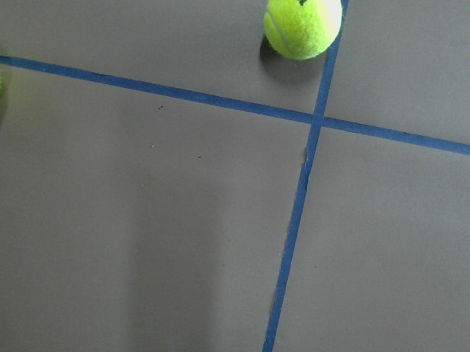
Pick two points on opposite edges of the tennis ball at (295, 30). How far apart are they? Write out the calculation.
True size ≈ 6.4 cm
Edge pixels: (264, 30), (338, 30)
Apparent size = 338 − 264 = 74 px
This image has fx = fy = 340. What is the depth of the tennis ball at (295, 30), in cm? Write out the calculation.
Depth = focal length × true size ÷ apparent size = 340 × 6.4 ÷ 74 = 29.4 cm
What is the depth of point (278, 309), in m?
0.352
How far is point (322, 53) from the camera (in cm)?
33.9
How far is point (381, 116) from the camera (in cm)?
33.9
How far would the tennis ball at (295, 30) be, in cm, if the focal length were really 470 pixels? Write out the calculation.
Depth = focal length × true size ÷ apparent size = 470 × 6.4 ÷ 74 = 40.6 cm
